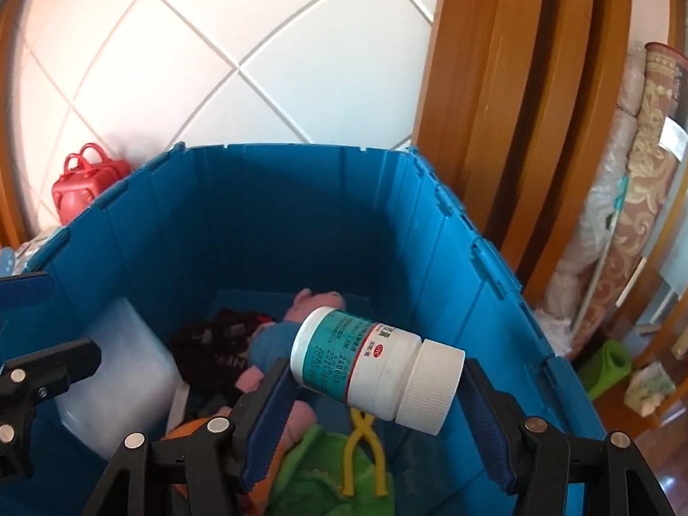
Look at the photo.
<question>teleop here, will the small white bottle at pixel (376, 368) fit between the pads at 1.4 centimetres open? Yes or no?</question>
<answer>No</answer>
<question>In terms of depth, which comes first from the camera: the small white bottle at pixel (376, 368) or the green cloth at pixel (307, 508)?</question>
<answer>Between the small white bottle at pixel (376, 368) and the green cloth at pixel (307, 508), the lens is nearest to the small white bottle.</answer>
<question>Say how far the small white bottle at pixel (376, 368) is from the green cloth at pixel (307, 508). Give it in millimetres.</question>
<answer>Taking depth into account, the small white bottle at pixel (376, 368) and the green cloth at pixel (307, 508) are 293 millimetres apart.</answer>
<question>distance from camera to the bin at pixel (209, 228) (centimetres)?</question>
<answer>The depth of the bin at pixel (209, 228) is 49.6 centimetres.</answer>
